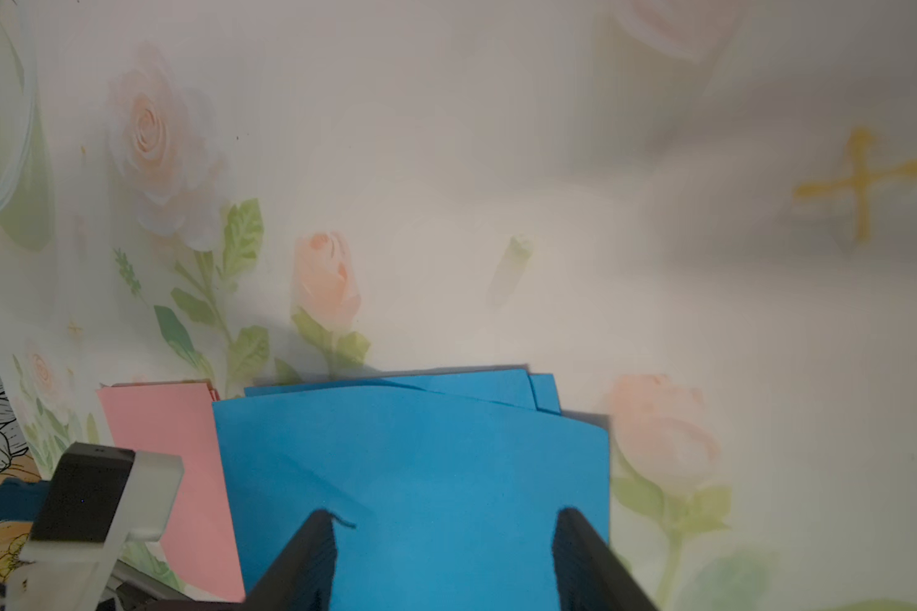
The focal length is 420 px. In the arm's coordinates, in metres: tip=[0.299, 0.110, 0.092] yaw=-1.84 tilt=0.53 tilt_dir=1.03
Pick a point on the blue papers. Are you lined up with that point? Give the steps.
Blue papers: at (414, 462)
Going straight down, the gripper lands at: (552, 360)
Offset right in the picture ≈ -0.065 m
Offset up in the picture ≈ -0.071 m
Picture right, in the arm's axes = (cos(yaw), sin(yaw)) = (cos(-1.84), sin(-1.84)) = (-0.266, -0.964)
Picture up, in the arm's axes = (-sin(yaw), cos(yaw)) = (0.964, -0.266)
Move = offset right * picture right + offset up * picture up = -0.065 * (-0.266, -0.964) + (-0.071) * (0.964, -0.266) = (-0.051, 0.082) m
New position = tip + move = (0.299, 0.110) + (-0.051, 0.082) = (0.248, 0.192) m
Distance to move = sqrt((-0.051)^2 + 0.082^2) = 0.097 m
Lined up (within 0.02 m)? 0.097 >= 0.02, so no
